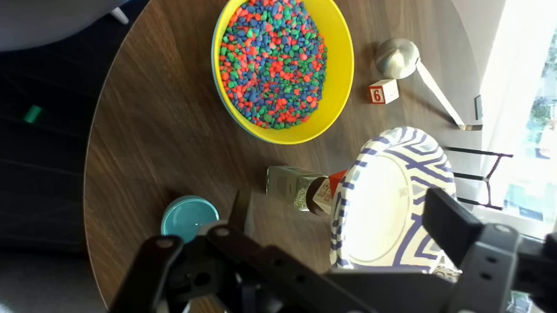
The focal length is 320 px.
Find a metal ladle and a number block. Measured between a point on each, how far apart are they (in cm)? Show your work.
Metal ladle: pixel (397, 58), depth ≈ 45.2 cm
Number block: pixel (384, 91), depth ≈ 46.7 cm
Offset across the image ≈ 4.6 cm
Depth offset = 46.7 - 45.2 = 1.5 cm
Total distance = √(offset across the image² + depth offset²) = √(4.6² + 1.5²) = 4.8 cm
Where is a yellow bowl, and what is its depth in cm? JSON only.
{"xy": [339, 65], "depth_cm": 37.7}
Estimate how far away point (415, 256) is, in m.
0.301
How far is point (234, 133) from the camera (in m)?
0.392
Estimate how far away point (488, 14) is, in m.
0.951
